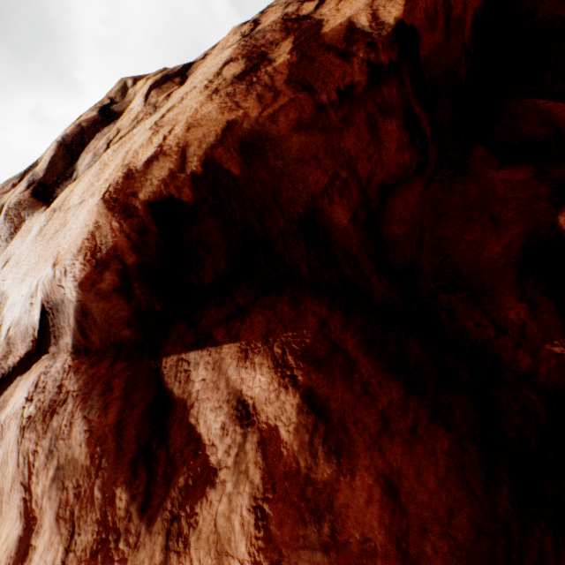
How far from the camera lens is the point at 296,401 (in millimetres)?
2266

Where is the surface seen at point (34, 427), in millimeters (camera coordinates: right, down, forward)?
(-2421, 1420, 2762)

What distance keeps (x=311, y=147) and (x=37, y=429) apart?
13.5 feet

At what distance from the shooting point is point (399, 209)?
3.46m

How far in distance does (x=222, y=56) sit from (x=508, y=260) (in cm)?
513

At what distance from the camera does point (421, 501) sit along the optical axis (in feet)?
6.37

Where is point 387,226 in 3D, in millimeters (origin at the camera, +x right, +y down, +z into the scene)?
(1254, -666, 3357)

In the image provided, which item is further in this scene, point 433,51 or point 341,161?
point 433,51

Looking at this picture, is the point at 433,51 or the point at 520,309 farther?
the point at 433,51

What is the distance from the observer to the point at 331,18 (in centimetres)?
396

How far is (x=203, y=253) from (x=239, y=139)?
4.54ft

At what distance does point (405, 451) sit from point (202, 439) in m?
1.64

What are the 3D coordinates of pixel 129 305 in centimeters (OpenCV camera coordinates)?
(-176, 27, 325)

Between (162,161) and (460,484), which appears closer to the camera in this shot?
(460,484)

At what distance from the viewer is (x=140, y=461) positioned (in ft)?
7.93

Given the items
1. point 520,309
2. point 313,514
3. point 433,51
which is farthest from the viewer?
point 433,51

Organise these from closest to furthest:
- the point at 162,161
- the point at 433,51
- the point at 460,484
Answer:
the point at 460,484, the point at 162,161, the point at 433,51

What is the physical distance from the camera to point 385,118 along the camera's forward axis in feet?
11.3

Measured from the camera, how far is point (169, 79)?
6.66 metres

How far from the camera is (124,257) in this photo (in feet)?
10.6

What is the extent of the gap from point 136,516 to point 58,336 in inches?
86.5

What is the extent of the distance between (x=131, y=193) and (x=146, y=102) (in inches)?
175

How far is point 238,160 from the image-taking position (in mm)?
3244
